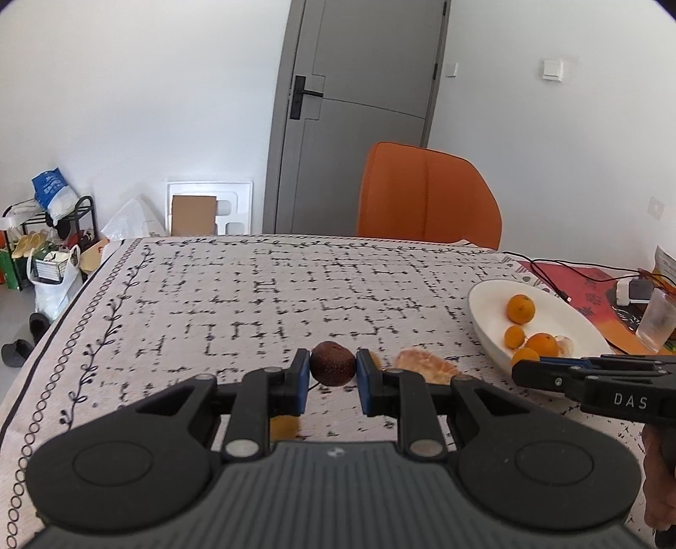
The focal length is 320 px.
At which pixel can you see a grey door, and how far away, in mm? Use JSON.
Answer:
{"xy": [359, 106], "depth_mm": 1477}

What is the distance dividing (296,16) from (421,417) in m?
1.738

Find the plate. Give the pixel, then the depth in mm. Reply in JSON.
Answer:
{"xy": [486, 304], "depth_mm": 341}

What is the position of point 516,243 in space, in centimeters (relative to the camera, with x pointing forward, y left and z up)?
(109.3, -71.7, 15.4)

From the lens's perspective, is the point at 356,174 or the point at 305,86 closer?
the point at 305,86

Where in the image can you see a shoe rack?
[51,237]

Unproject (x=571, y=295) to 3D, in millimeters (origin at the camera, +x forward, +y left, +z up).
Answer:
(480, -455, -27)

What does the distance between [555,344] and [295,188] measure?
1537mm

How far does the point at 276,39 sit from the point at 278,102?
35.7 cm

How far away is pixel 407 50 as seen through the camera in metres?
1.352

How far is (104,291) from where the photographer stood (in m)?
0.285

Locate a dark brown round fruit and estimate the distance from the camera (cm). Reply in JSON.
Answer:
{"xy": [333, 364], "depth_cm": 13.4}

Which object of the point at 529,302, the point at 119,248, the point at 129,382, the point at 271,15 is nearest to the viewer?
the point at 129,382

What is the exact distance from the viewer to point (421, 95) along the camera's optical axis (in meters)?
1.509

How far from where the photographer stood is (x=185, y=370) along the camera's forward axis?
0.219m

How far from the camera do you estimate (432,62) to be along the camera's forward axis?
1413 millimetres

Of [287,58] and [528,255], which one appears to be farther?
[287,58]

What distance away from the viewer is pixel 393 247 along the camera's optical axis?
0.509 meters

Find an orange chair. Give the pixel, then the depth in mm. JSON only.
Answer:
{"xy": [427, 194], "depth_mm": 824}

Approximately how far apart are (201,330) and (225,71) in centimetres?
150.4

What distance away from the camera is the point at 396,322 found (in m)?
0.319

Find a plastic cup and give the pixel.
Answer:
[657, 319]

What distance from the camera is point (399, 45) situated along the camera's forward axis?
1.332 metres
